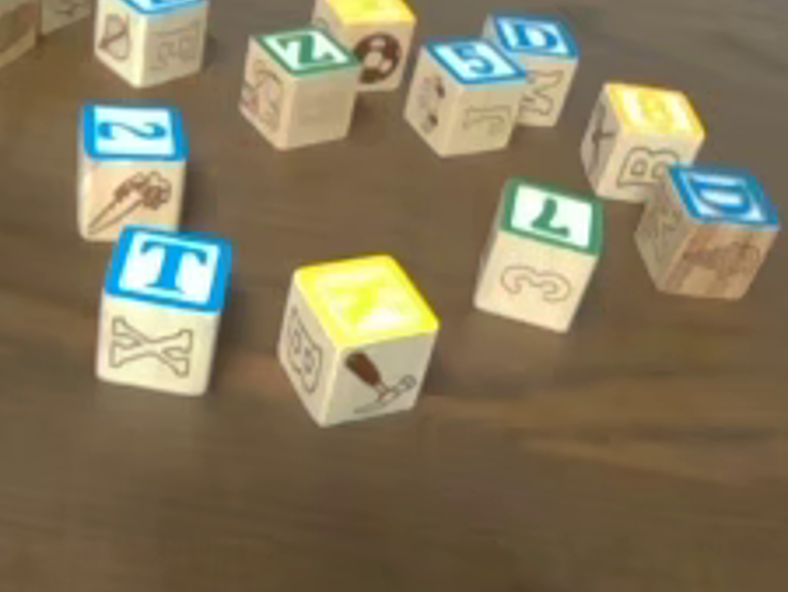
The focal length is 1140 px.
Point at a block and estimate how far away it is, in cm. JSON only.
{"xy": [355, 324], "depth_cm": 28.4}
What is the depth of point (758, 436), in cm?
31.7
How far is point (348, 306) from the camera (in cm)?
28.8
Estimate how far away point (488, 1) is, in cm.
51.0
